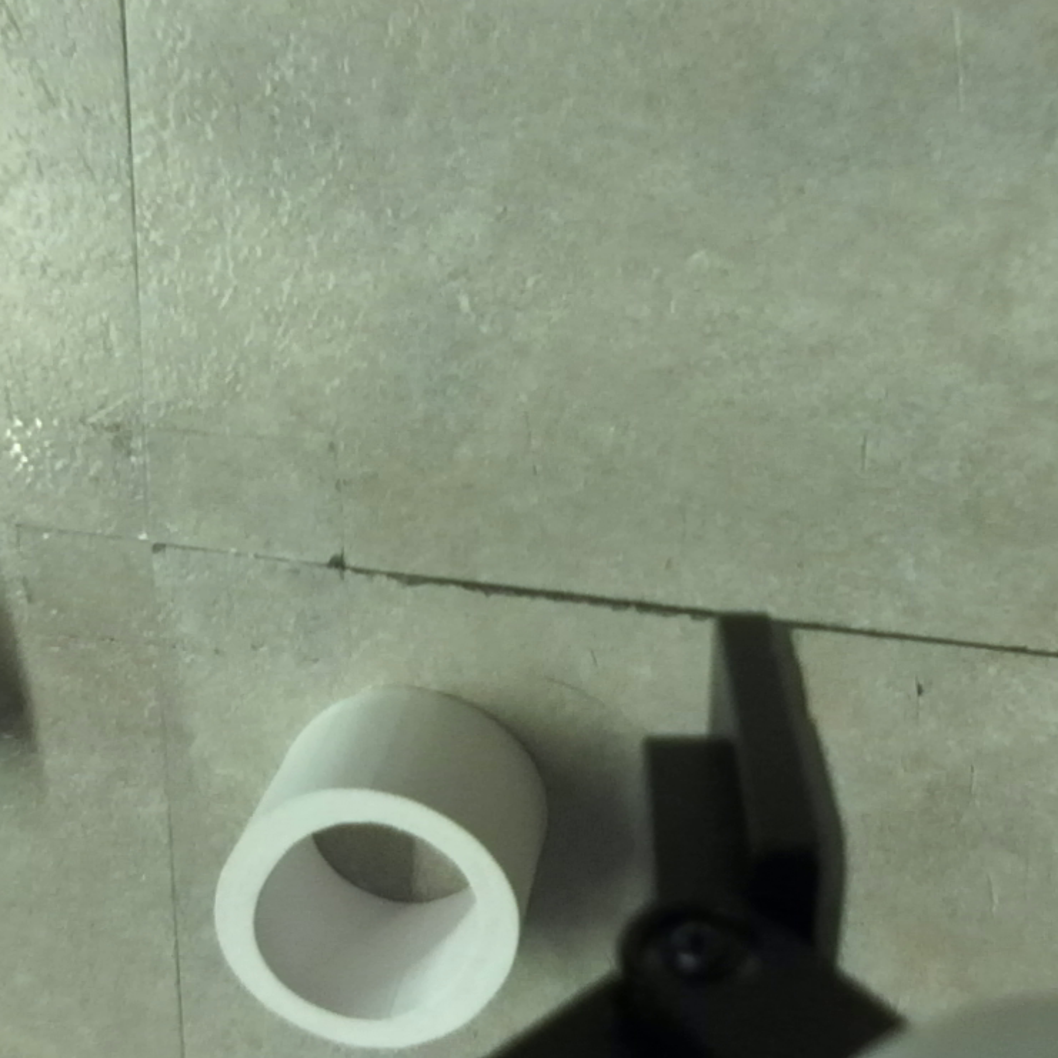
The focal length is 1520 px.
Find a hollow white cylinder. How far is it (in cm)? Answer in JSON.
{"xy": [374, 971], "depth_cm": 33.4}
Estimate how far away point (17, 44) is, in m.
0.28
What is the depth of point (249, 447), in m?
0.31
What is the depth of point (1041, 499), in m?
0.29
